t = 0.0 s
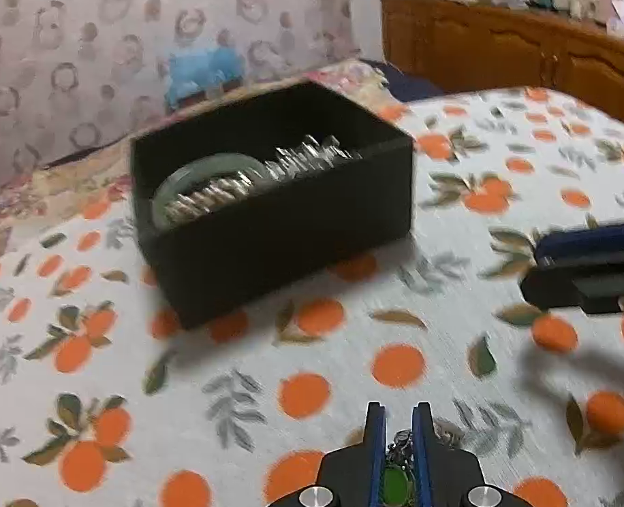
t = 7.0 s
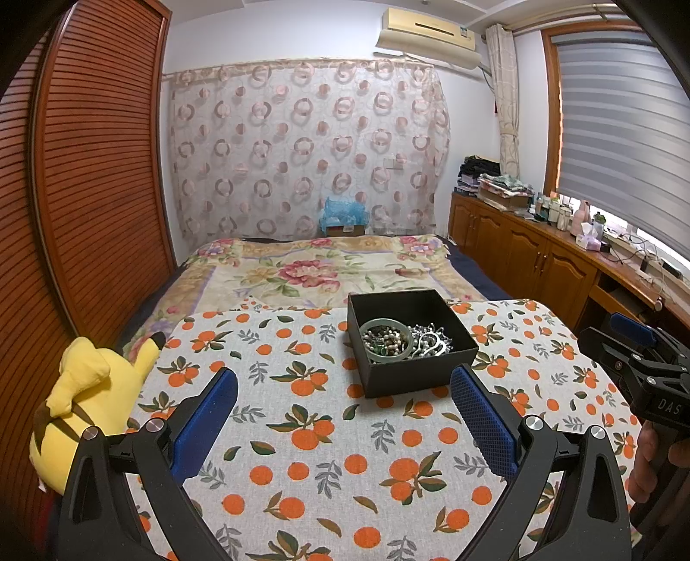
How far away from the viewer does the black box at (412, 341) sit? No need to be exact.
Its depth is about 317 millimeters.
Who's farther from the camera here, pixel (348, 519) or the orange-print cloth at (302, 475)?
The orange-print cloth at (302, 475) is further.
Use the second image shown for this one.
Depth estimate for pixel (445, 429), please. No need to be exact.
That's 237 millimeters.
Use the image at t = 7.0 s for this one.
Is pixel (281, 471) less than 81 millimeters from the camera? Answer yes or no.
No.
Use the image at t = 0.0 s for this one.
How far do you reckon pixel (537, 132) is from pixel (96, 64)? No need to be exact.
Straight line: 1981 millimeters.
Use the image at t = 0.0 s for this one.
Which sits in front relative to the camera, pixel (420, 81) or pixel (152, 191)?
Pixel (152, 191), I think.
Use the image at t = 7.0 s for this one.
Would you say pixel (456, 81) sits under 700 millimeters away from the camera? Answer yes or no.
No.
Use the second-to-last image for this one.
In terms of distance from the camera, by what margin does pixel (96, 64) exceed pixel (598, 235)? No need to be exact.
My estimate is 1520 millimeters.
